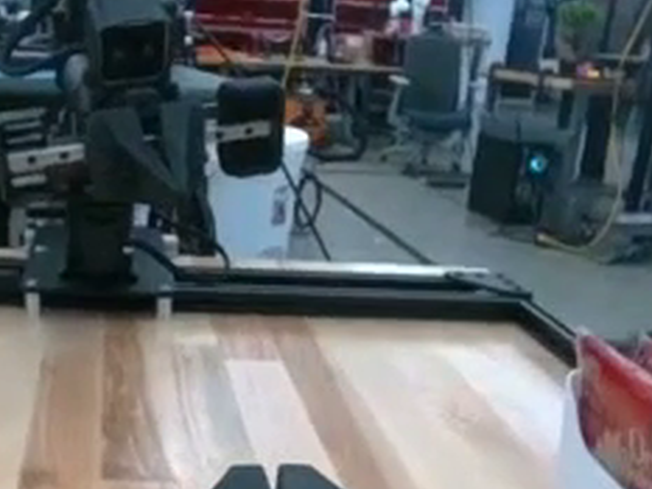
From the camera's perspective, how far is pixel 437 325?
78.5 centimetres

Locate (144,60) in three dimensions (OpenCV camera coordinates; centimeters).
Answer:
(-11.8, -11.7, 58.4)

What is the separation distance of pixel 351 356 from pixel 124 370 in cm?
17.7

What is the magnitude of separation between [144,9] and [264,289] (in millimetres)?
275

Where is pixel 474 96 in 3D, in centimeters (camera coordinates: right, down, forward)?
(76.4, -77.8, 517.8)

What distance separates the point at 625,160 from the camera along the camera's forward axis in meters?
4.876

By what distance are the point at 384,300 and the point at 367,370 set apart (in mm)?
134

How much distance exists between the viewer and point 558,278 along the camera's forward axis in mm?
4217

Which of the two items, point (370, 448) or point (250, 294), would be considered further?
point (250, 294)

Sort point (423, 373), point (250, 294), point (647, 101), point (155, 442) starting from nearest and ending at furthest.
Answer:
point (155, 442) → point (423, 373) → point (250, 294) → point (647, 101)

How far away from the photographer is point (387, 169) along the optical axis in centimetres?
528.5

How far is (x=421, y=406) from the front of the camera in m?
0.613

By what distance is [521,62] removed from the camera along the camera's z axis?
17.023 feet

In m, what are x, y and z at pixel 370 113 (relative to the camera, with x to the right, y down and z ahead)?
(0.221, -0.716, 5.262)

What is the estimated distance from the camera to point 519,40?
17.089 ft

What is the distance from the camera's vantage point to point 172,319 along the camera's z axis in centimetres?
72.3

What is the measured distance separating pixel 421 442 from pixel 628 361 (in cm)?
16.4

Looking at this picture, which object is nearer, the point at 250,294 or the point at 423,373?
the point at 423,373

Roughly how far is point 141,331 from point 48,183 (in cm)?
15.2

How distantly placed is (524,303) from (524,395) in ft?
0.575

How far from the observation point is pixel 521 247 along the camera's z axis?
4654 mm

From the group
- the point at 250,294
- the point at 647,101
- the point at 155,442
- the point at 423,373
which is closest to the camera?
the point at 155,442

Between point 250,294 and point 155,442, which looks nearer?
point 155,442
